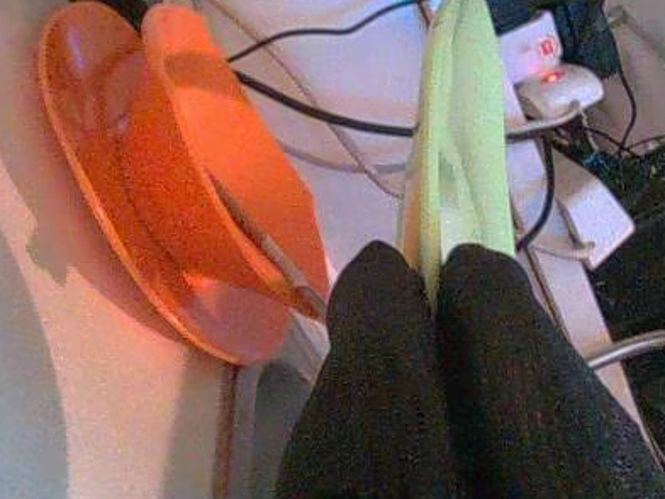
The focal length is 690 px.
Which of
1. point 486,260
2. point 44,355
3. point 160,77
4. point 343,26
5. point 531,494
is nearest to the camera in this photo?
point 531,494

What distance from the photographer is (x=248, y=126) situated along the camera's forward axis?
440 millimetres

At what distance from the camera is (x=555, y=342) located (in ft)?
0.231

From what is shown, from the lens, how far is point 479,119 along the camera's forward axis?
6.73 inches

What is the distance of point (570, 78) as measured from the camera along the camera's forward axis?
1.693ft

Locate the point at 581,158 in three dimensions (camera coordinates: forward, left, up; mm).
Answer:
(563, -207, 76)

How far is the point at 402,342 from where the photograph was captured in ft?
0.232

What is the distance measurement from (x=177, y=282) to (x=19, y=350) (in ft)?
0.403

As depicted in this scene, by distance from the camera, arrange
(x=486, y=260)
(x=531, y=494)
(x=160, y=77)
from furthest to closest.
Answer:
(x=160, y=77) → (x=486, y=260) → (x=531, y=494)

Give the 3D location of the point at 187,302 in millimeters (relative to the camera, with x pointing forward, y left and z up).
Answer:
(331, 68, -25)

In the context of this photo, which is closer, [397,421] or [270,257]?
[397,421]

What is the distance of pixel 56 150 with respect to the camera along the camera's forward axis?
0.921 feet

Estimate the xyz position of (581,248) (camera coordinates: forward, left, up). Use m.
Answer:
(0.556, -0.204, 0.001)

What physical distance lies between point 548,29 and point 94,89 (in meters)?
0.351

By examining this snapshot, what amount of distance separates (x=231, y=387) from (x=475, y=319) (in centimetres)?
29.0

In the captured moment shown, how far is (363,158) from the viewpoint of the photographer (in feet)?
1.837

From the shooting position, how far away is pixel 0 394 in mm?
195

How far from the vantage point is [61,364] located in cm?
22.6

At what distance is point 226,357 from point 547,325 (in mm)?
281

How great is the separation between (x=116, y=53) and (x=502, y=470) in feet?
0.972

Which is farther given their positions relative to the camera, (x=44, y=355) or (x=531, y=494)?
(x=44, y=355)

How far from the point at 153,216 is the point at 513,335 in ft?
0.856
